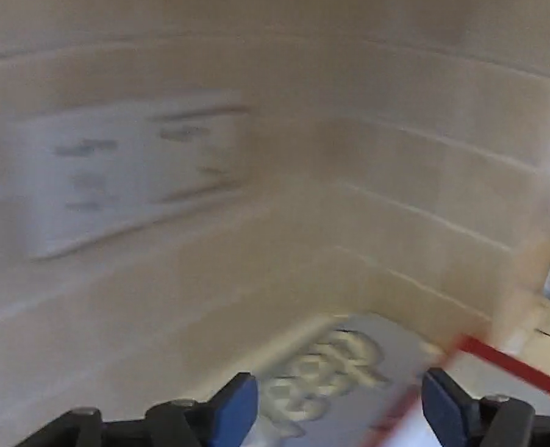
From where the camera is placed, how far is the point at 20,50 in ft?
0.695

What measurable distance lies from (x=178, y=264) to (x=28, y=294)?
0.123 m

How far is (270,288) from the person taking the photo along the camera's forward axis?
0.440 m

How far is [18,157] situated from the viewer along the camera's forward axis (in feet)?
0.763

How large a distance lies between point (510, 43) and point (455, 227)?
176 mm

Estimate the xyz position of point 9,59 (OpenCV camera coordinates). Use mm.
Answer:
(-149, -92, 209)

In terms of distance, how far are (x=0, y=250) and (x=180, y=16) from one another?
184 millimetres

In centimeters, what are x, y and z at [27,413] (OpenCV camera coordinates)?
(-18.6, 13.0, 27.7)

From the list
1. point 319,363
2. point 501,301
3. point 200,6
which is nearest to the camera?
point 200,6

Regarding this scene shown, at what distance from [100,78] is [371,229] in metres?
0.313

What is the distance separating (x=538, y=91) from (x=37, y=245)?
14.80 inches

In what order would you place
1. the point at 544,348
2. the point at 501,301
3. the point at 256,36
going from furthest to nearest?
1. the point at 544,348
2. the point at 501,301
3. the point at 256,36

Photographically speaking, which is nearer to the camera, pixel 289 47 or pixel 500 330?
pixel 289 47

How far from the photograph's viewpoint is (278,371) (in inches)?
17.10

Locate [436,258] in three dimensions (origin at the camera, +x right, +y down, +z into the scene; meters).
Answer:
(0.155, 0.032, 0.419)

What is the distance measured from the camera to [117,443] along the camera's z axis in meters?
0.088

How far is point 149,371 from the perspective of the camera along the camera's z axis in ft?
1.169

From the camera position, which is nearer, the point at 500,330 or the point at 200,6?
the point at 200,6

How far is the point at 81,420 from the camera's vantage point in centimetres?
8.7

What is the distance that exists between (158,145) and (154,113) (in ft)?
0.073

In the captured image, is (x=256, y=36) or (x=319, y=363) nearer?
(x=256, y=36)

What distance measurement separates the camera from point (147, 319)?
34.1 centimetres

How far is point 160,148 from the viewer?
0.301m
